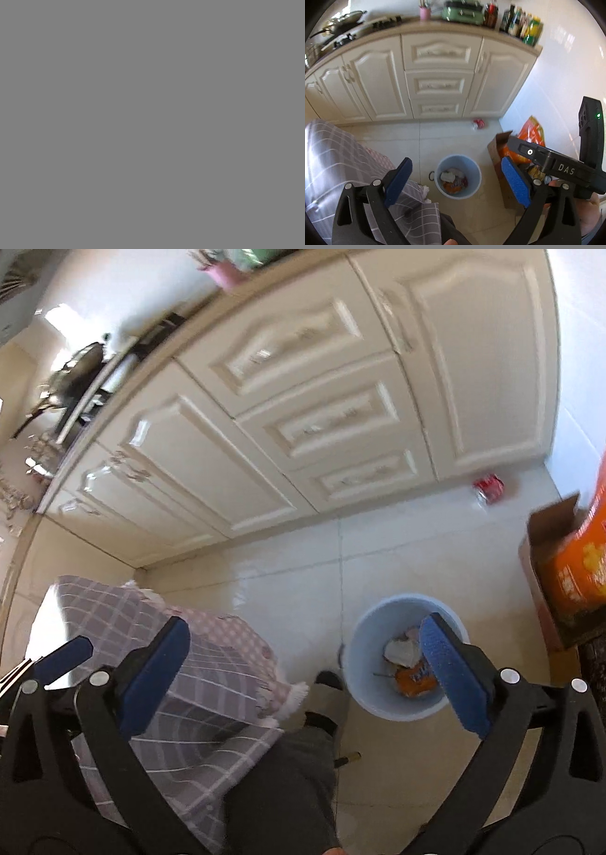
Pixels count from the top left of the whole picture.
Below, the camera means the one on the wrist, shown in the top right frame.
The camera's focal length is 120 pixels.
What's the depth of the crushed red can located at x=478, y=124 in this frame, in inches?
41.1
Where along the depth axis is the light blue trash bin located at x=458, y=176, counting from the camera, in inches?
29.8
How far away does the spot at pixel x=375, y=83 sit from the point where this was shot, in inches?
22.3
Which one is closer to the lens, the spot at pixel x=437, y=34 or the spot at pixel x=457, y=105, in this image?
spot at pixel x=437, y=34
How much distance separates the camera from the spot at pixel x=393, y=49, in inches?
16.8
